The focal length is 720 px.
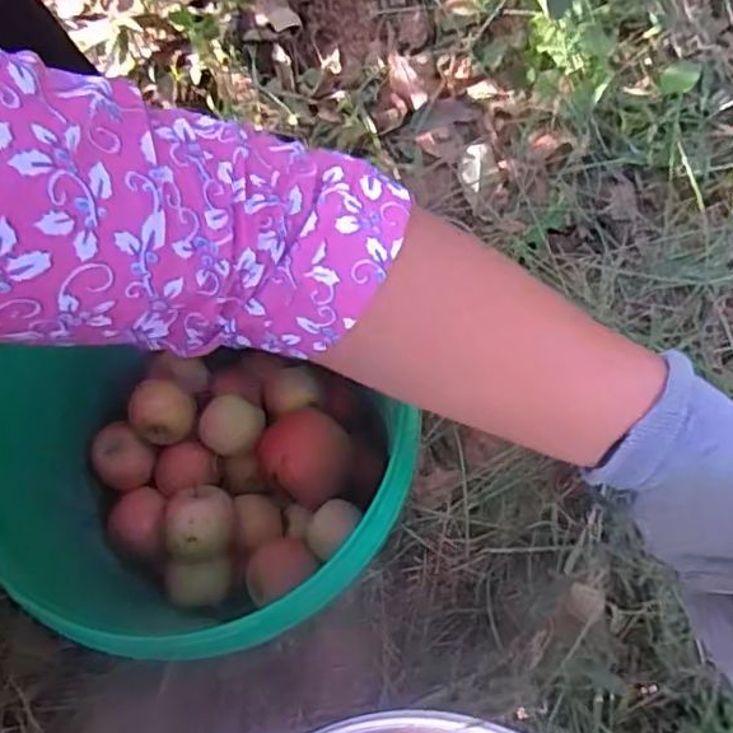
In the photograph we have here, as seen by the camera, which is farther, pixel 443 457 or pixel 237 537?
pixel 443 457

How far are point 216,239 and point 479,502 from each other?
441 mm

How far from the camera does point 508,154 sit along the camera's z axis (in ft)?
2.423

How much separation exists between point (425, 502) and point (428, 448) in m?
0.049

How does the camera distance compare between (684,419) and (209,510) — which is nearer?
(684,419)

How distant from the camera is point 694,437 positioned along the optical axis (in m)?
0.303

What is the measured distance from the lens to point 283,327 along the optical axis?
11.67 inches

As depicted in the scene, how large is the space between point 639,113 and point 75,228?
2.160 feet

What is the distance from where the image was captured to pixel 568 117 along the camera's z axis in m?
0.698

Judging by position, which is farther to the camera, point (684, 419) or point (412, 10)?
point (412, 10)

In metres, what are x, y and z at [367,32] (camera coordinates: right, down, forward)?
(0.001, -0.357, 0.774)

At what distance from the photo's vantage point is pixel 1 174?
188 mm

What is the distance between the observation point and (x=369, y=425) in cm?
61.3

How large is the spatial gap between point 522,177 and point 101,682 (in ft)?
1.967

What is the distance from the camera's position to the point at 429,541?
0.618 metres

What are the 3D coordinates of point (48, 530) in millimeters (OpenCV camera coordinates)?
(-205, 105, 463)

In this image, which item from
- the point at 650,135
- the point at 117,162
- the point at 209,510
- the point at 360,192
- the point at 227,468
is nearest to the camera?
the point at 117,162

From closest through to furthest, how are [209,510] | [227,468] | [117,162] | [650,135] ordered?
1. [117,162]
2. [209,510]
3. [227,468]
4. [650,135]

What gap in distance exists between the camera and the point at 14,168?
0.190 m

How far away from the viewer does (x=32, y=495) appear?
1.499 feet

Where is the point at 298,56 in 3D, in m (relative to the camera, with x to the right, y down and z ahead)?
(-0.072, -0.325, 0.759)

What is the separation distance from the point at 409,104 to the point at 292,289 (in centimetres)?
54.1

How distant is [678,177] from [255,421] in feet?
1.529
